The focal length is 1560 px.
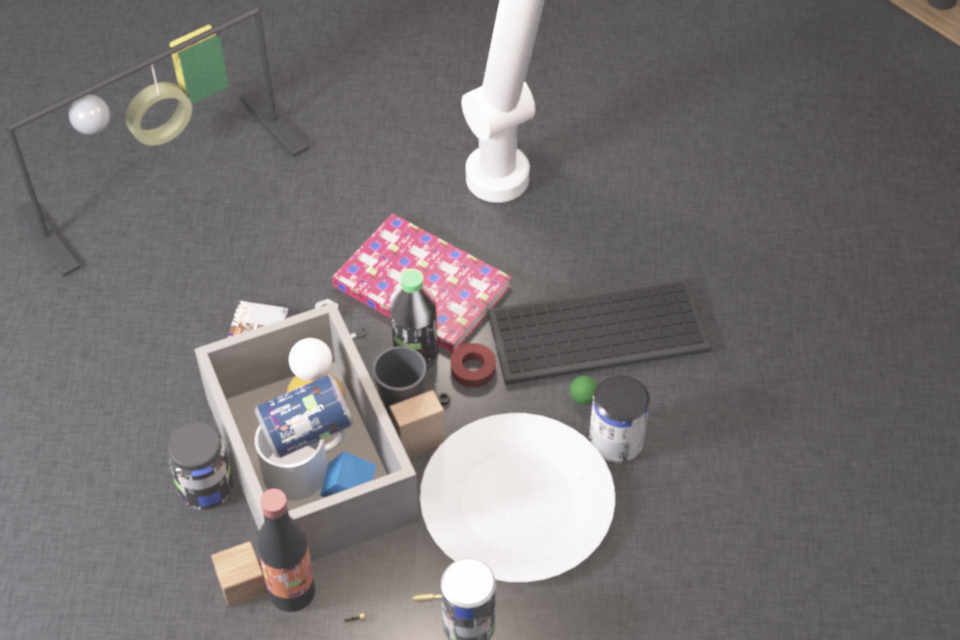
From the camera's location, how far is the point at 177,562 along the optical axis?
204.0 centimetres

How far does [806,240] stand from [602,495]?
0.564 meters

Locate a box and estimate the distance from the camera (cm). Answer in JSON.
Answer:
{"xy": [419, 423], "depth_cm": 207.6}

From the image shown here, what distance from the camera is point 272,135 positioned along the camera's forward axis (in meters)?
2.501

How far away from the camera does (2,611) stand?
199.8 cm

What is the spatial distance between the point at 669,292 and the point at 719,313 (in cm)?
7.9

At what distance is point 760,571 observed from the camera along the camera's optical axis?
6.661 feet

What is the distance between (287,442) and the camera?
78.54 inches

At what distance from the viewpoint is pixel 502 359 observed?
221.7 cm

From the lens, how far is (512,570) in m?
2.015

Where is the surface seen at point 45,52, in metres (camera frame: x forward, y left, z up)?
(2.616, 0.728, 0.448)

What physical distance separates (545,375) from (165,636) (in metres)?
0.631

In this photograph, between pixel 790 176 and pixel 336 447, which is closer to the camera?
pixel 336 447

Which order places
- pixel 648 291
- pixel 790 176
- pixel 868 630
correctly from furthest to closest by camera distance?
pixel 790 176, pixel 648 291, pixel 868 630

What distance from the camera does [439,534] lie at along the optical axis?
204.4 cm

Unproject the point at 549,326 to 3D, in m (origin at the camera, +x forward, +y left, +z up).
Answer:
(2.249, -0.100, -0.009)

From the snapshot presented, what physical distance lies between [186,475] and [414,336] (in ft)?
1.200

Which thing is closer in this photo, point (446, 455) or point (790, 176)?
point (446, 455)
